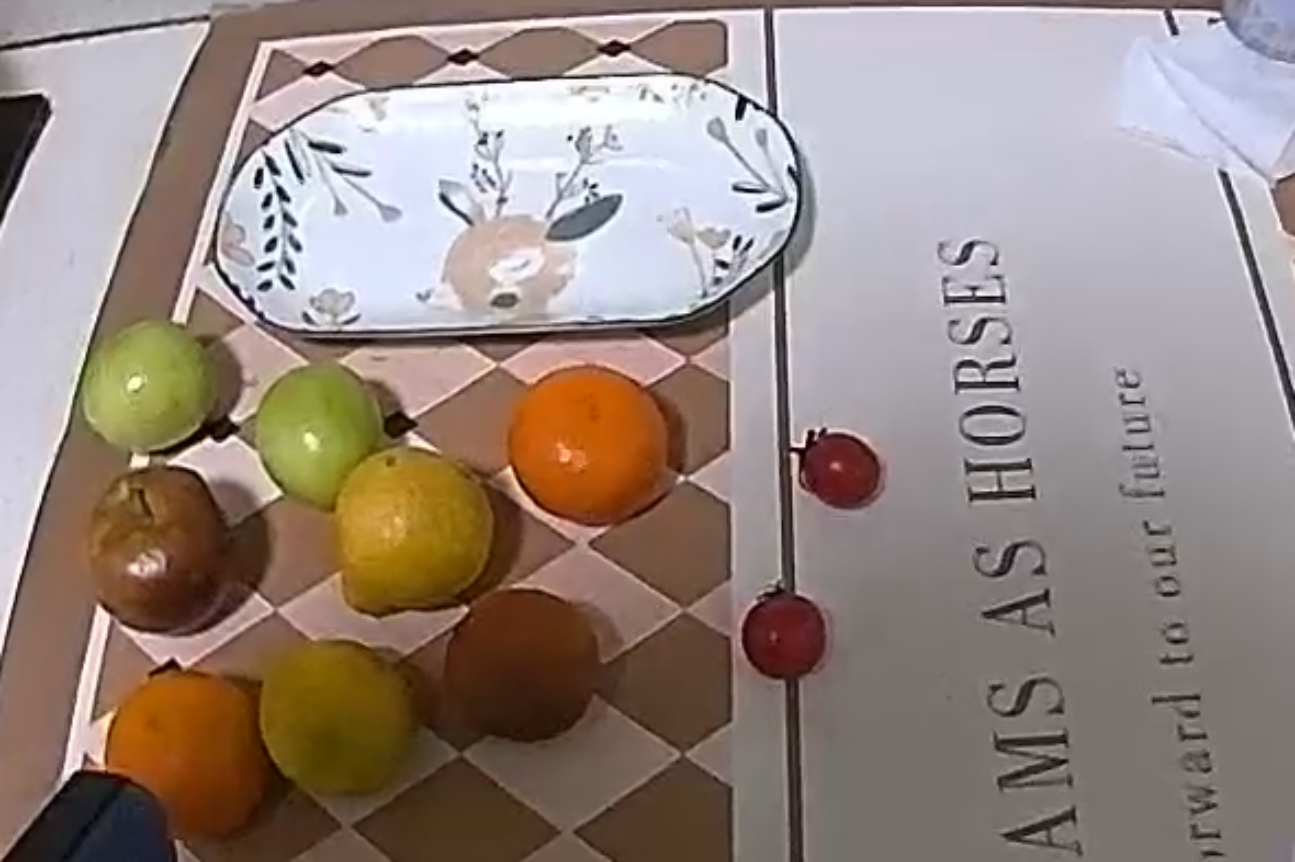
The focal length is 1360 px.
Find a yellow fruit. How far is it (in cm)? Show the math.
Location: (409, 525)
Edge pixels: (402, 449), (425, 608)
Size in the image = sqrt((425 - 402)^2 + (608 - 449)^2) = 161 px
Real size ≈ 6.1 cm
Depth = focal length * real size / size in the image = 1360 * 6.1 / 161 = 51.5 cm
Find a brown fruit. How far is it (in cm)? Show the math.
Location: (519, 672)
Edge pixels: (445, 654), (598, 675)
Size in the image = sqrt((598 - 445)^2 + (675 - 654)^2) = 154 px
Real size ≈ 5.5 cm
Depth = focal length * real size / size in the image = 1360 * 5.5 / 154 = 48.6 cm
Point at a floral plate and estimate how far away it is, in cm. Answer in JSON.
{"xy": [591, 198], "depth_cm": 64.3}
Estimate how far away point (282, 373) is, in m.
0.601
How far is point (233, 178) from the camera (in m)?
0.633
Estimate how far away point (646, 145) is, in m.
0.660
